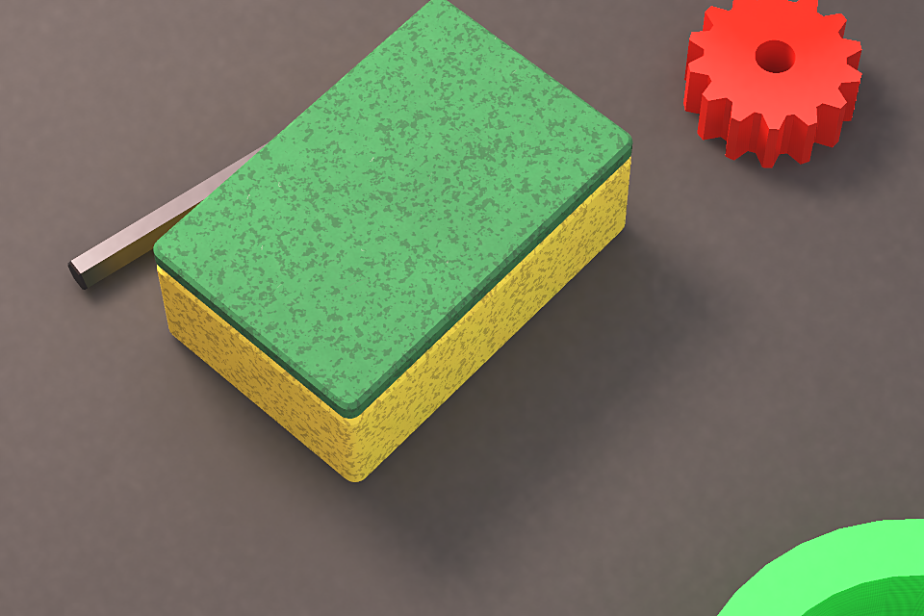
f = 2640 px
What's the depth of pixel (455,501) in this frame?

About 57.8 centimetres.

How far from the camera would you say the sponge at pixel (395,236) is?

About 56.9 centimetres.

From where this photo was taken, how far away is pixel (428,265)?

About 56.6 centimetres.

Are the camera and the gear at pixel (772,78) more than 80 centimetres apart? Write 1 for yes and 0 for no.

0

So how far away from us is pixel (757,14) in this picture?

About 62.4 centimetres.

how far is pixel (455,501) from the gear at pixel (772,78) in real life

About 12.7 centimetres.

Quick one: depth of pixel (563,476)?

About 58.1 centimetres.

